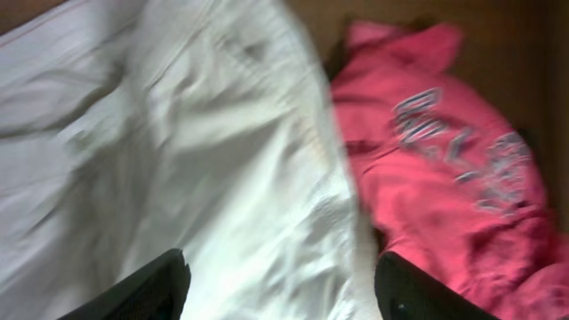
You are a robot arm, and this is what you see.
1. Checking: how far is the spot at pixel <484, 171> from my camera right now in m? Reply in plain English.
I'd say 0.329 m.
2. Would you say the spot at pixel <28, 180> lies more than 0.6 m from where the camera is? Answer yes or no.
No
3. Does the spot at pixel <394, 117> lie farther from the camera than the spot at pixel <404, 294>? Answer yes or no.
Yes
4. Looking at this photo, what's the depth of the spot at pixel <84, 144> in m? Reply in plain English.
It's roughly 0.267 m from the lens.
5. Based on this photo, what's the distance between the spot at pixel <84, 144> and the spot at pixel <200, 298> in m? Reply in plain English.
~0.182 m
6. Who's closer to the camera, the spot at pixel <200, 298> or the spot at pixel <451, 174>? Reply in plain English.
I'd say the spot at pixel <200, 298>.
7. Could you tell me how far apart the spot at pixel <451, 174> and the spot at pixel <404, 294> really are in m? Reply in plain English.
~0.318 m
